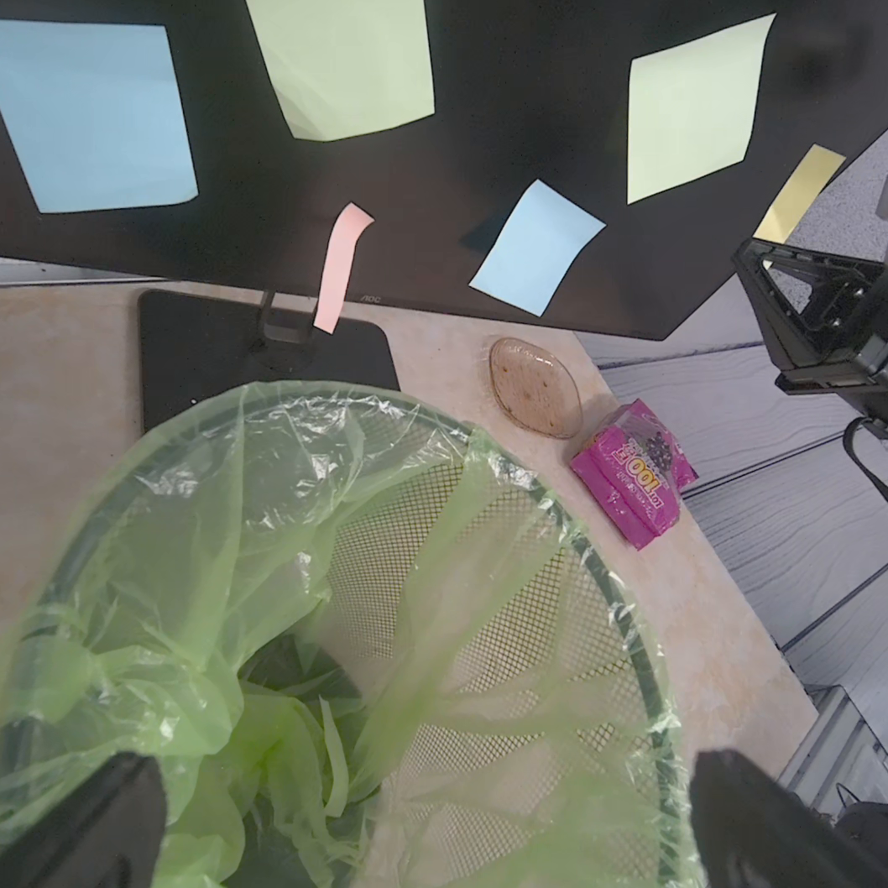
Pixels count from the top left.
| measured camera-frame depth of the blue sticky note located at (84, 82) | 243 mm |
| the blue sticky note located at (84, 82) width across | 76 mm |
